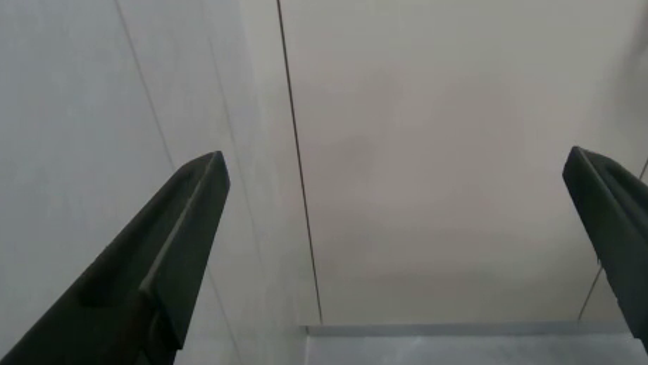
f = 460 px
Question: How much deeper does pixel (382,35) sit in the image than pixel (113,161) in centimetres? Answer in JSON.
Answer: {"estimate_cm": 20.6}

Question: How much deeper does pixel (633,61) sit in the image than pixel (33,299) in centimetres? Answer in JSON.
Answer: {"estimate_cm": 25.2}

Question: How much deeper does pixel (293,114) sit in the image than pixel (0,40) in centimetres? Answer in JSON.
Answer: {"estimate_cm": 32.7}

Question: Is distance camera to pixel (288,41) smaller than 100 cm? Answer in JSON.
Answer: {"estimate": true}

